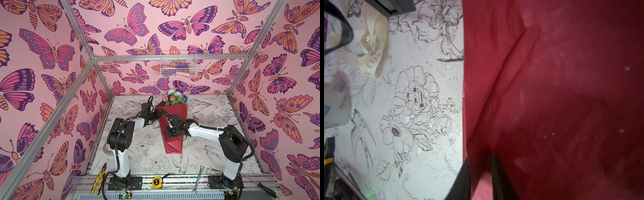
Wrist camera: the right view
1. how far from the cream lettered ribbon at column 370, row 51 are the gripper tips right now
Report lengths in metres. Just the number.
0.279
